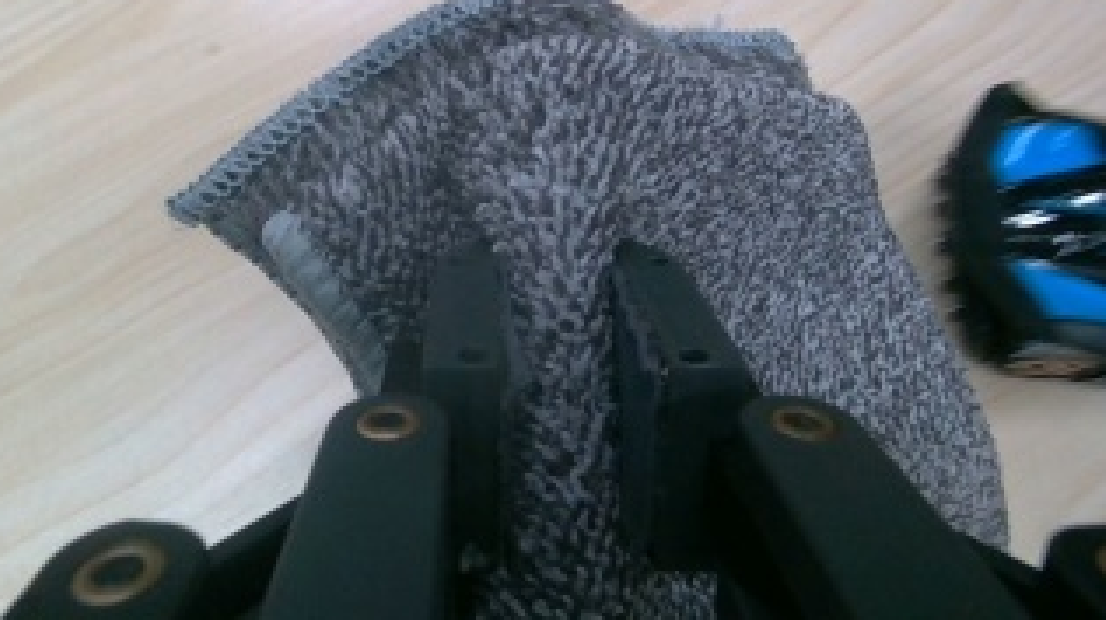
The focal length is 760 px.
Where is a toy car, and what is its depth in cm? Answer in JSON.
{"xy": [1079, 194], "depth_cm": 18.4}
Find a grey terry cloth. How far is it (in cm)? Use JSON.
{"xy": [547, 127], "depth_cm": 11.4}
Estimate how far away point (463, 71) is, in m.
0.120
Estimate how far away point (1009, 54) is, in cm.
23.4
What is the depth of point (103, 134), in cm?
22.3
